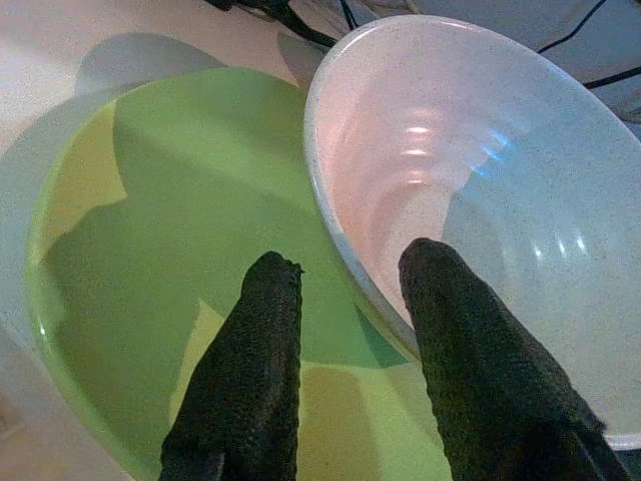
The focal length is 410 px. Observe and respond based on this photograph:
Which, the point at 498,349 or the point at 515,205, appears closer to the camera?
the point at 498,349

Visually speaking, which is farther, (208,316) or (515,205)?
(515,205)

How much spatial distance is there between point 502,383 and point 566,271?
13.7 centimetres

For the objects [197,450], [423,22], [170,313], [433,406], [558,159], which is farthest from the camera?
[558,159]

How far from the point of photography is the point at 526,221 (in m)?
0.179

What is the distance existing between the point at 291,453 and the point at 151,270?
85 millimetres

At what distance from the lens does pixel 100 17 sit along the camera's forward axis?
0.232 m

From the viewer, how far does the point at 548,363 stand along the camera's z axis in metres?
0.062

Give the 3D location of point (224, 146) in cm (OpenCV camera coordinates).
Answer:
(-4.3, -4.4, 18.1)

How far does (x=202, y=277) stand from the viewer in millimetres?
140

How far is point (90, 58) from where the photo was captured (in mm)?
204

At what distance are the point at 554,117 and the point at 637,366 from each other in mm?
101

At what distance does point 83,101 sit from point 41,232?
0.312 ft

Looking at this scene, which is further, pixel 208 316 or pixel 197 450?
pixel 208 316

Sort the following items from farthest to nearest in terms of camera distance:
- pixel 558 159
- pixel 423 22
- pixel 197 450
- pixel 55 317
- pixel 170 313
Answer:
pixel 558 159
pixel 423 22
pixel 170 313
pixel 55 317
pixel 197 450

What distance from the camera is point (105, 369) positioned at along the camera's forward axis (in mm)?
104

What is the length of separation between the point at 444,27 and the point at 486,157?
5.8 cm

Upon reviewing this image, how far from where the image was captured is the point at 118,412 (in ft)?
0.326

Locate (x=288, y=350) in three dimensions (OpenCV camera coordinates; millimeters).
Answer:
(-5, 18, 69)

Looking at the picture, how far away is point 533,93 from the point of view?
0.167 m

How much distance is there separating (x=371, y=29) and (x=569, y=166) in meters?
0.106

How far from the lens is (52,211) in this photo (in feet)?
0.386

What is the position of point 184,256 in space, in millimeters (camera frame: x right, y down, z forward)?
(-47, 4, 141)
